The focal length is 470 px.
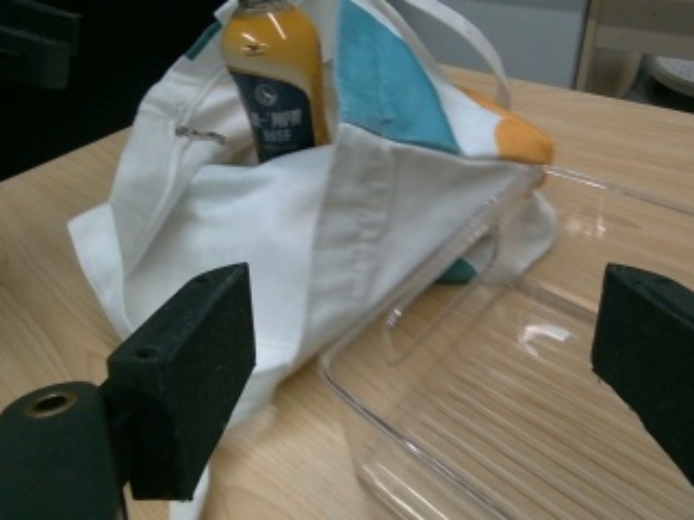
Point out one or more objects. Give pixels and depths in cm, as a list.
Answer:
- tray (489, 414): 21.6 cm
- bag (283, 217): 27.6 cm

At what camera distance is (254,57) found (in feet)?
0.883

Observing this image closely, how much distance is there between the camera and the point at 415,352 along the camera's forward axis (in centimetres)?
24.9

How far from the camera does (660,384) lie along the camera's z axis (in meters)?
0.077

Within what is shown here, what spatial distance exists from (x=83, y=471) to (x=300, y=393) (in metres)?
0.193

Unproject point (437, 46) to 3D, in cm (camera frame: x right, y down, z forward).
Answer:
(31.4, -74.1, 160.9)

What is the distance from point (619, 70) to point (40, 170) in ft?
5.660

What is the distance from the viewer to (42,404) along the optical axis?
6.6 centimetres

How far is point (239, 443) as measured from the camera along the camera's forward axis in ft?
0.739

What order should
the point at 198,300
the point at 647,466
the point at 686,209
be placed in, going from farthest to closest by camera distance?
the point at 686,209, the point at 647,466, the point at 198,300

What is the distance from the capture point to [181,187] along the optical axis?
0.317m

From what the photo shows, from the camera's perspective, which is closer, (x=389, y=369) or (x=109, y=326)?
(x=389, y=369)

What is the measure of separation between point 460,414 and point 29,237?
1.165 ft

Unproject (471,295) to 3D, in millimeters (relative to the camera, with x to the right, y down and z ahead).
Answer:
(74, 21, 273)

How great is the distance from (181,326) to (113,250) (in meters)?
0.203

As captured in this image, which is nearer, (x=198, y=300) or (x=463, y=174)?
(x=198, y=300)

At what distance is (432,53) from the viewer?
1633 mm

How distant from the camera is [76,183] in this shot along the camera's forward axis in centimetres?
44.3
